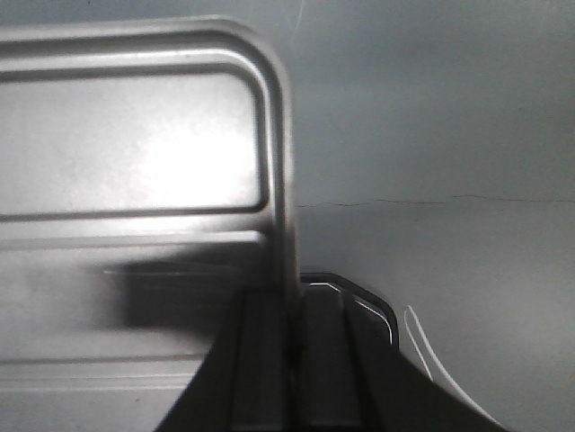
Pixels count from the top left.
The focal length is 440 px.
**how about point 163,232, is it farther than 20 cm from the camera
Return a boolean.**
false

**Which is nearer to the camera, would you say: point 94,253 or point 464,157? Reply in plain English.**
Going with point 94,253.

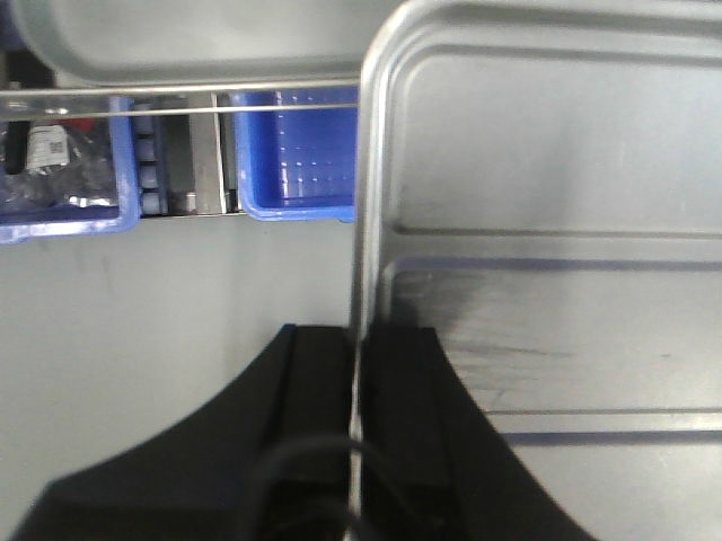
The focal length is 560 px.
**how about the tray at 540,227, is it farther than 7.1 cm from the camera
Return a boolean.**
true

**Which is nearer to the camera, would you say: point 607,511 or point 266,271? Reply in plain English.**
Going with point 607,511.

